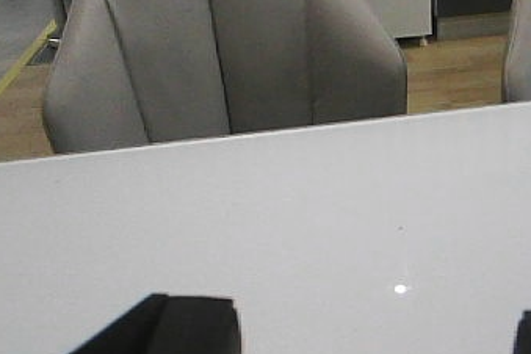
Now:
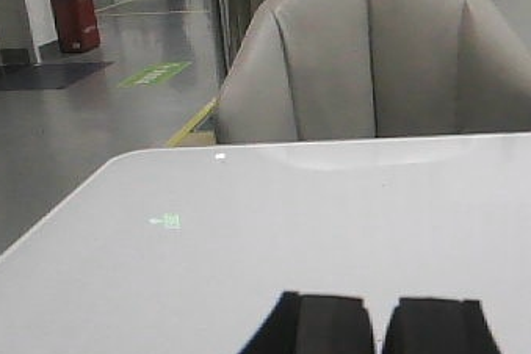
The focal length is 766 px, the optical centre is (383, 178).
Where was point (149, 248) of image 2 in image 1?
out of view
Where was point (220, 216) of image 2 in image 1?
[56, 261]
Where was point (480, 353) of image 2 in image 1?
on the gripper
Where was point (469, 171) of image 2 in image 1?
[321, 176]
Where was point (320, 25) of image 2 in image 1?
out of view
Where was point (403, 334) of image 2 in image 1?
on the gripper
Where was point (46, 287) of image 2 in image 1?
out of view
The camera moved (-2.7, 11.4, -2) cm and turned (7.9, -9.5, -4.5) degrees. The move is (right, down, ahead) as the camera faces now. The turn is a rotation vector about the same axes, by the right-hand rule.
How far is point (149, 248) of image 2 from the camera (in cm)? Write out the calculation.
In image 1: out of view, so can't triangulate
Estimated depth ≈ 65.5 cm
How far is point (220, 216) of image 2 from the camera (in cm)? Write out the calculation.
In image 1: (56, 261)
Lens distortion: small
Without the rotation = (56, 261) rotated by (-7.9, 9.5, 4.5) degrees = (183, 342)
Disparity in y = 342 − 216 = 126 px
Pixels from centre = 342 − 178 = 164 px
Depth = (focal length × move down − pixels from centre × move ahead) / disparity = (766 × 11.4 − 164 × (-2)) / 126 = (8732.4 − (-328)) / 126 = 9060.4 / 126 = 71.9 cm
